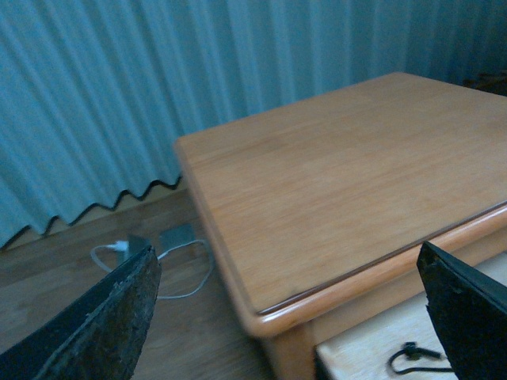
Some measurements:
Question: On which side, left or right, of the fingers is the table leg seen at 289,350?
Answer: It's right for the table leg seen at 289,350.

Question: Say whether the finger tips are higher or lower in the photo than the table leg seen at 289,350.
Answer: The finger tips are higher in the photo.

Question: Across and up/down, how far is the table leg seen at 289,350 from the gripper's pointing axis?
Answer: Move the gripper 1.0 inches right and 8.3 inches down.

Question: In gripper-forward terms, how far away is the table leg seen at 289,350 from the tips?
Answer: Estimated 4.1 inches.

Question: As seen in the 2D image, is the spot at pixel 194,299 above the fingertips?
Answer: No.

